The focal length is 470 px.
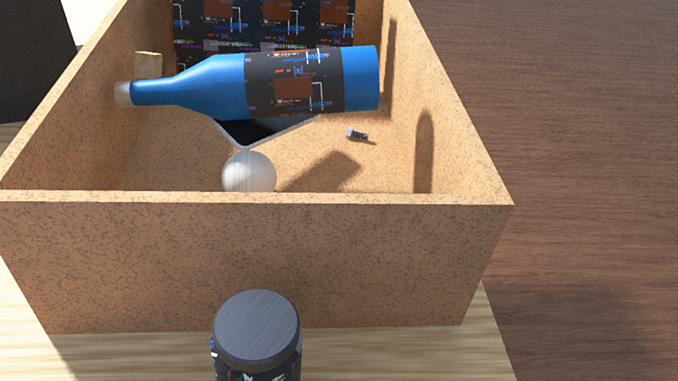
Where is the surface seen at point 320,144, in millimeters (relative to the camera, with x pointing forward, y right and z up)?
(700, -27, 69)

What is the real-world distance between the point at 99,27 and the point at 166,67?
0.275 m

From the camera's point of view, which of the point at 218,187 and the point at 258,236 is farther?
the point at 218,187

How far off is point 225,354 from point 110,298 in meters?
0.168

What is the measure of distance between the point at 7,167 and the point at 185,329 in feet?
0.678

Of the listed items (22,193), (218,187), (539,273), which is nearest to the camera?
(22,193)

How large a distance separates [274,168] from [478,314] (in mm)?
284

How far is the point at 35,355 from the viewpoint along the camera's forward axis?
426 millimetres

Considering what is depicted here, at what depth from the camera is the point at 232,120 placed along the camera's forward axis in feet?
1.916

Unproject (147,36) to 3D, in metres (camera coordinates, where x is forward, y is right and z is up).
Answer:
(0.715, -0.288, 0.232)

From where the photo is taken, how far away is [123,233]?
0.362 meters

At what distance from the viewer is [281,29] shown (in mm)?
731

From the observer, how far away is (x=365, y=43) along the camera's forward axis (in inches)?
35.35

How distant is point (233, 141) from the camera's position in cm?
56.3

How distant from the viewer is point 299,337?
337 mm

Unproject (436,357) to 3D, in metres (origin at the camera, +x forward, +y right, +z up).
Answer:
(0.457, 0.095, -0.162)

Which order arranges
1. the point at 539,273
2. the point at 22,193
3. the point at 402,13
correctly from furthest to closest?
1. the point at 539,273
2. the point at 402,13
3. the point at 22,193

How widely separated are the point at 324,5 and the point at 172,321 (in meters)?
0.510

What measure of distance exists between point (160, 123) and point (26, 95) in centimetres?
17.5

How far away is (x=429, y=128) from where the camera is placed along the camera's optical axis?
0.561 m

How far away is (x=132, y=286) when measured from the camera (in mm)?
405

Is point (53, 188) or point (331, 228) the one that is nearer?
point (331, 228)

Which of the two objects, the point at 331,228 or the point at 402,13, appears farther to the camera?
the point at 402,13
